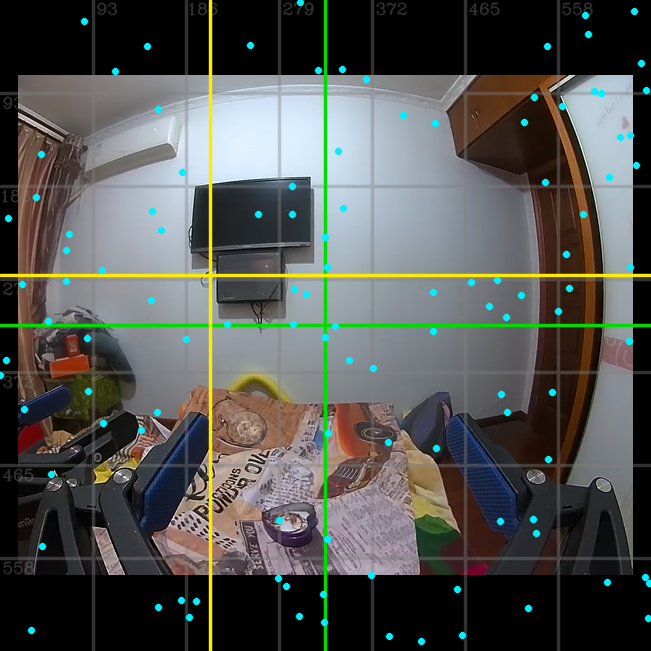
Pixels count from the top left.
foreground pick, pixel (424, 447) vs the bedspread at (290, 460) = The bedspread at (290, 460)
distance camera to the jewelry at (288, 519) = 42 cm
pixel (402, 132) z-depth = 160 cm
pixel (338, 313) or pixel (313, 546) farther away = Pixel (338, 313)
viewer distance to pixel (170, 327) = 162 cm
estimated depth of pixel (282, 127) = 155 cm
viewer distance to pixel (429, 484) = 63 cm
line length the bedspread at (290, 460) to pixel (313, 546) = 28 cm
